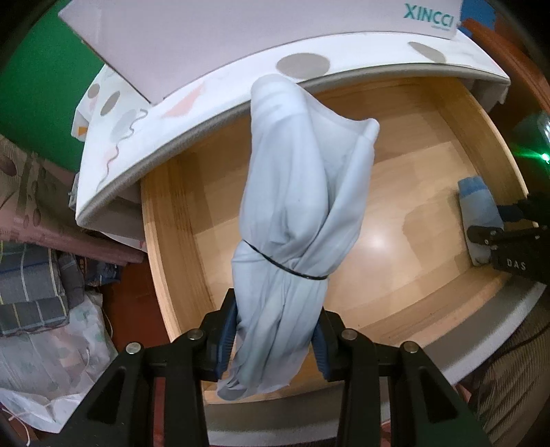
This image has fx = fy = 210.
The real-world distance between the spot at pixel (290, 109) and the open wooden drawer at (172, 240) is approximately 16 centimeters.
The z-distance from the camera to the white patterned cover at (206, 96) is 10 centimeters.
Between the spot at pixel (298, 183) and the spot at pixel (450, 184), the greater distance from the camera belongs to the spot at pixel (450, 184).
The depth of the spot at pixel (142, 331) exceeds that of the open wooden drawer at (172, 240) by 40 centimeters.
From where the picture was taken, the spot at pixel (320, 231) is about 8 centimeters away.
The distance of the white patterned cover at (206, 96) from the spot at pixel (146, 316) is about 72 centimeters.
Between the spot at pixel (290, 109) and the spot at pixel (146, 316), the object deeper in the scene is the spot at pixel (146, 316).
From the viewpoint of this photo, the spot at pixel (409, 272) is 18 centimeters away.
